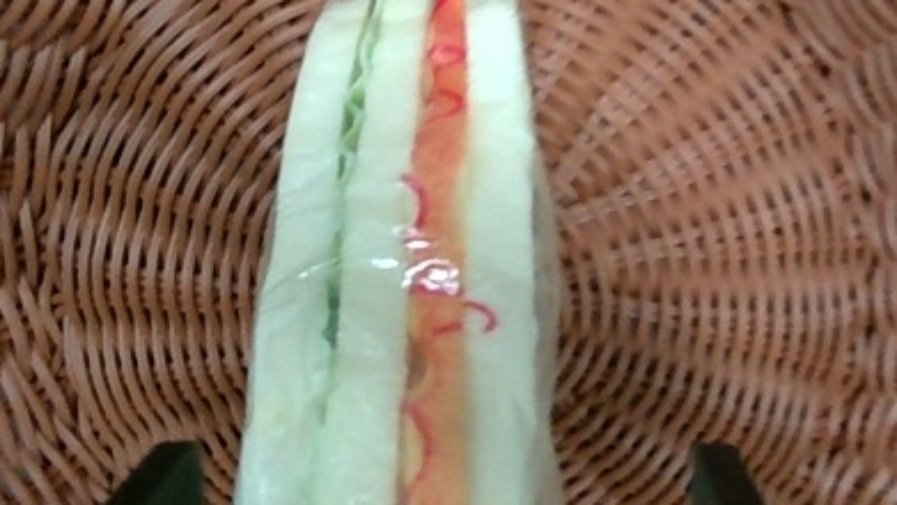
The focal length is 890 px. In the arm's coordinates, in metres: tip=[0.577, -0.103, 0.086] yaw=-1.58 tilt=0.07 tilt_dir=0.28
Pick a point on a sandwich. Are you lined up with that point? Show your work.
Sandwich: pixel (400, 373)
Where the gripper would land: (454, 462)
Offset right in the picture ≈ -0.007 m
Offset up in the picture ≈ 0.023 m
Picture right, in the arm's axes = (cos(yaw), sin(yaw)) = (cos(-1.58), sin(-1.58)) = (-0.009, -1.000)
Picture up, in the arm's axes = (-sin(yaw), cos(yaw)) = (1.000, -0.009)
Move = offset right × picture right + offset up × picture up = -0.007 × (-0.009, -1.000) + 0.023 × (1.000, -0.009) = (0.023, 0.007) m
New position = tip + move = (0.577, -0.103) + (0.023, 0.007) = (0.600, -0.096) m
Distance to move = √(0.023² + 0.007²) = 0.024 m
Lined up (within 0.02 m)? 0.024 ≥ 0.02, so no
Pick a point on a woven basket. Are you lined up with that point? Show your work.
Woven basket: pixel (815, 189)
Where the gripper would land: (454, 462)
Offset right in the picture ≈ 0.087 m
Offset up in the picture ≈ 0.042 m
Picture right, in the arm's axes = (cos(yaw), sin(yaw)) = (cos(-1.58), sin(-1.58)) = (-0.009, -1.000)
Picture up, in the arm's axes = (-sin(yaw), cos(yaw)) = (1.000, -0.009)
Move = offset right × picture right + offset up × picture up = 0.087 × (-0.009, -1.000) + 0.042 × (1.000, -0.009) = (0.041, -0.087) m
New position = tip + move = (0.577, -0.103) + (0.041, -0.087) = (0.618, -0.190) m
Distance to move = √(0.041² + (-0.087)²) = 0.096 m
Lined up (within 0.02 m)? 0.096 ≥ 0.02, so no
